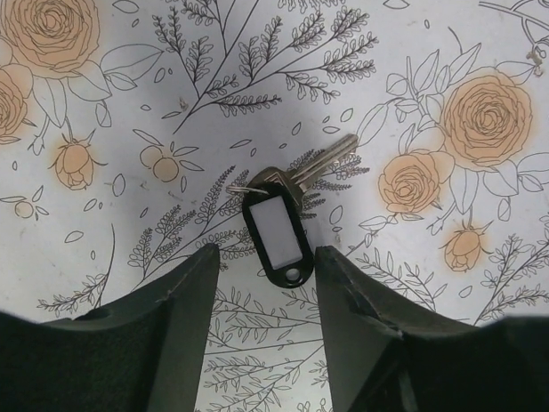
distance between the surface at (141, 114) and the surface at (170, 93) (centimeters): 1.5
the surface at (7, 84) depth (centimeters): 13.9
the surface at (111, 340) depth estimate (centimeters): 5.1
